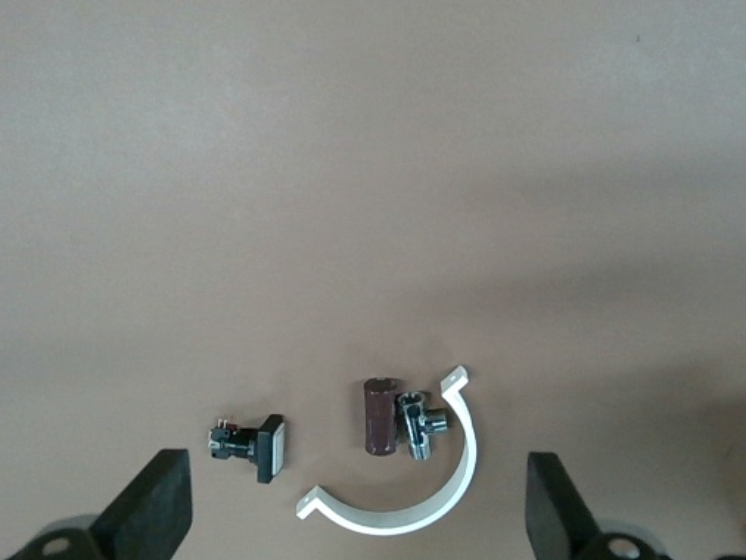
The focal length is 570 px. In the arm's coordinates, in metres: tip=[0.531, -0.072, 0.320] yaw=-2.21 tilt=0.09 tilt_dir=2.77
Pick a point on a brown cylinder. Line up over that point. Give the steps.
Brown cylinder: pixel (378, 389)
Spot straight below the gripper: (372, 273)
Error right in the picture ≈ 0.002 m
Error up in the picture ≈ -0.097 m
Picture right, in the arm's axes = (cos(yaw), sin(yaw)) = (cos(-2.21), sin(-2.21)) = (-0.597, -0.803)
Picture up, in the arm's axes = (-sin(yaw), cos(yaw)) = (0.803, -0.597)
Move = error right × picture right + error up × picture up = 0.002 × (-0.597, -0.803) + (-0.097) × (0.803, -0.597) = (-0.079, 0.056) m
New position = tip + move = (0.531, -0.072) + (-0.079, 0.056) = (0.452, -0.016) m
Length of the move = √((-0.079)² + 0.056²) = 0.097 m
Already lined up (within 0.02 m)? 0.097 ≥ 0.02, so no
